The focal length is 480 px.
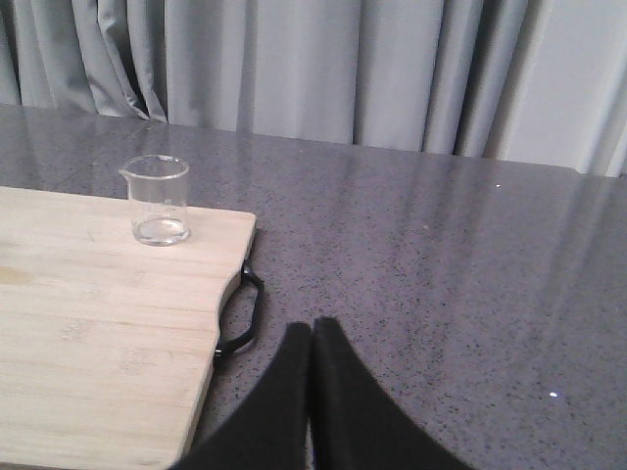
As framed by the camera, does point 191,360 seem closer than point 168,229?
Yes

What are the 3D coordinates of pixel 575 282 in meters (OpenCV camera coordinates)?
(0.237, 0.053, 0.443)

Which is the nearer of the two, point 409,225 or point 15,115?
point 409,225

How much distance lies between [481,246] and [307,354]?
1.408 feet

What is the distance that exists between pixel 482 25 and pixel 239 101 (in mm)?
380

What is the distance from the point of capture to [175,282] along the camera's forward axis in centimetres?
34.5

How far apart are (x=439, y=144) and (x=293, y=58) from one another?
0.865 ft

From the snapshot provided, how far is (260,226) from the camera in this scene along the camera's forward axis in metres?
0.48

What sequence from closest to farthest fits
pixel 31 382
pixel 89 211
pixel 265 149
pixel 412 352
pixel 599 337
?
pixel 31 382, pixel 412 352, pixel 599 337, pixel 89 211, pixel 265 149

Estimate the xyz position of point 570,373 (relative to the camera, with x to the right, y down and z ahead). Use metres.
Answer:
(0.174, 0.102, 0.331)

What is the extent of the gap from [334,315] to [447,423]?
111mm

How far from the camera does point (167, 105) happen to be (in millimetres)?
751

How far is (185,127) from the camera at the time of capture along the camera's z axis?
74.4 centimetres

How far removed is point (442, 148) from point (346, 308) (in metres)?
0.48

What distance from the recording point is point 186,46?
0.71 m

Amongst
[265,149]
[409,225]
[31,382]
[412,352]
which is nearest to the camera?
[31,382]

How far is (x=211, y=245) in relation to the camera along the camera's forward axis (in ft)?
1.31

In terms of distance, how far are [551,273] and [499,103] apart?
1.261 ft

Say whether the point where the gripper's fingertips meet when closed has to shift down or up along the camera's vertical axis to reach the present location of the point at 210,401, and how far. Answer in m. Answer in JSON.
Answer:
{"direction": "down", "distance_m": 0.070}

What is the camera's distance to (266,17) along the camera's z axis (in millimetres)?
714

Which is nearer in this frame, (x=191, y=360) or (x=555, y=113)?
(x=191, y=360)

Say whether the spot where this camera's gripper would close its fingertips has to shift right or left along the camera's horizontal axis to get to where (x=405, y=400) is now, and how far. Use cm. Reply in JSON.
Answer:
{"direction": "right", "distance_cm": 5.3}

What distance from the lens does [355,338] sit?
340 millimetres

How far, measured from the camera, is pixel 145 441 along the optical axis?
0.747 feet

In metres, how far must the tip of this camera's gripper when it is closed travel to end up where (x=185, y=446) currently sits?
0.15

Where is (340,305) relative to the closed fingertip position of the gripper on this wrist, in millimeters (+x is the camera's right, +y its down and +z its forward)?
(18, 32, 255)

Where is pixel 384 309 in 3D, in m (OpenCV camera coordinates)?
(0.053, 0.067, 0.373)
